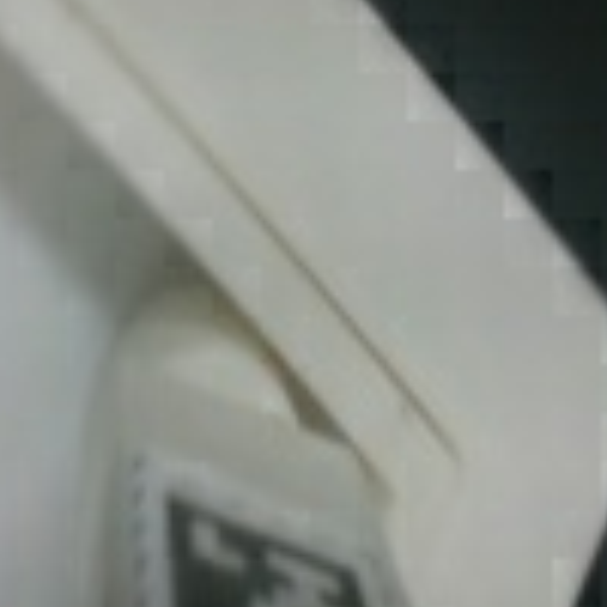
[request] How far from the camera would you say pixel x=367, y=221 is? (in inches) Leave out the unit.
[reply] 4.9
[request] Please identify which of pixel x=172, y=312 and pixel x=203, y=185 is nearest the camera.
[reply] pixel x=203, y=185
[request] How far away from the viewer does pixel x=166, y=264 sit? (in inches) Leave out the unit.
[reply] 5.8
[request] How much distance separates the camera from pixel x=421, y=172? (in inches) Leave out the unit.
[reply] 4.9
